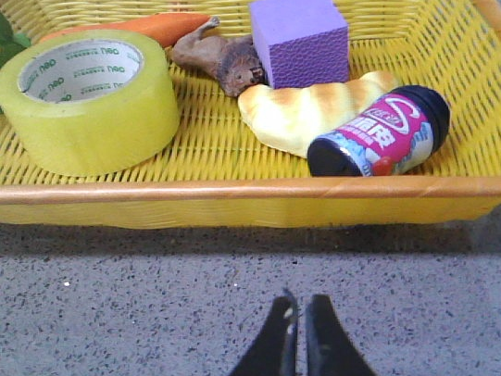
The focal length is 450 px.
For the tape, what's the left/right correction for the gripper? Give it in cm. A rough figure will do. Answer in JSON. Positive means right.
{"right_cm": -13}
Up or down relative to the camera picture to get the arm pointing at the tape? Answer in JSON.
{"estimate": "up"}
How far ahead along the tool axis is the tape from the TCP? Give it in cm. A rough figure will do. Answer in JSON.
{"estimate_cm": 19}
